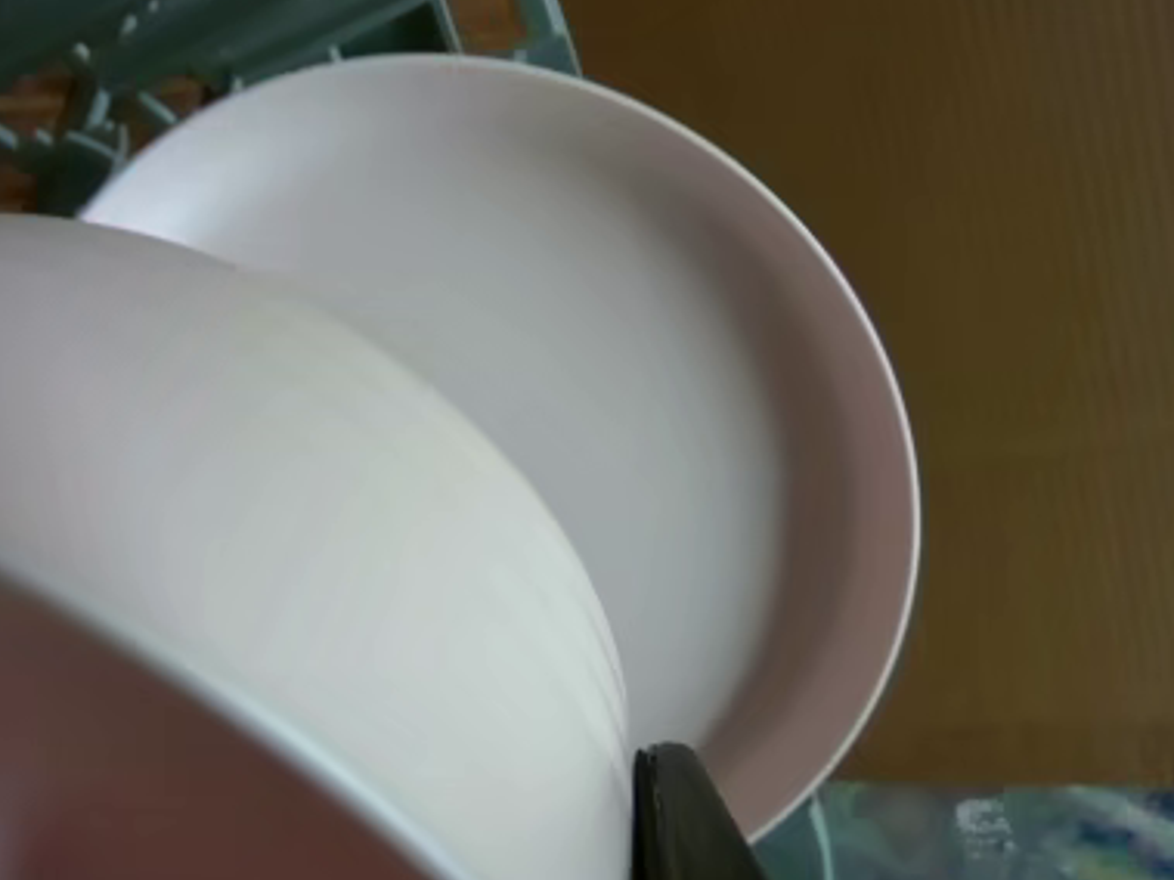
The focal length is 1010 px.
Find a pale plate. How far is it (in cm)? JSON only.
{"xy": [484, 206], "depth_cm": 19.5}
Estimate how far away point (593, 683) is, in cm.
8.9
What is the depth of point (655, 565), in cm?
22.2
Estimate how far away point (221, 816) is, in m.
0.125
